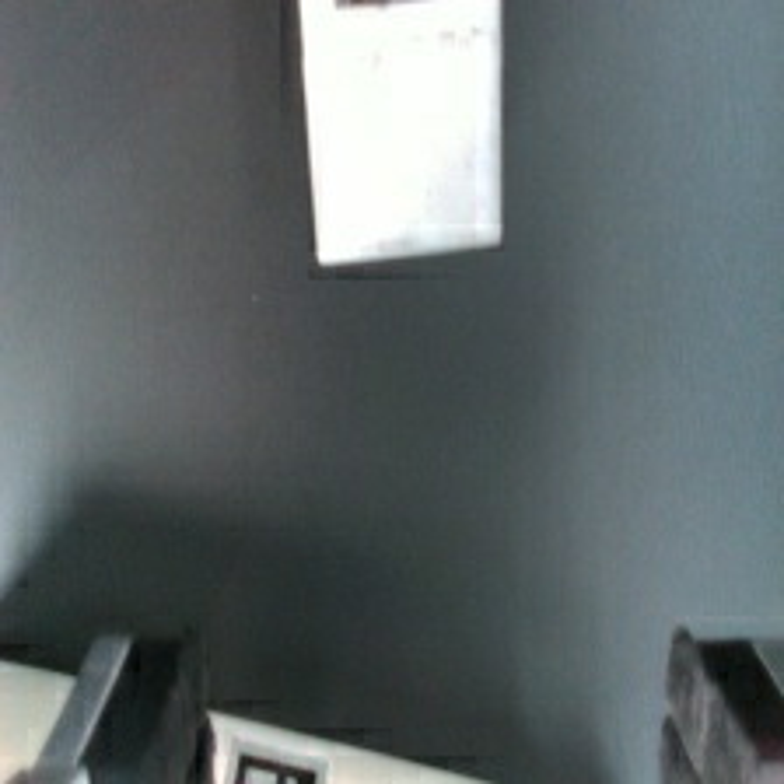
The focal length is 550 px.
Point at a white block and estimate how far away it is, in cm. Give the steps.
Location: (404, 134)
Endpoints: (306, 134), (502, 134)
Apparent size = 502 - 306 = 196 px
True size: about 3.1 cm
Depth = focal length * true size / apparent size = 550 * 3.1 / 196 = 8.7 cm
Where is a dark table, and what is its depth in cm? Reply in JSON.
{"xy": [526, 456], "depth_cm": 13.3}
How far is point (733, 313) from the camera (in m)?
0.127
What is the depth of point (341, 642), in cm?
14.2
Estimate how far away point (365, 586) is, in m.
0.139
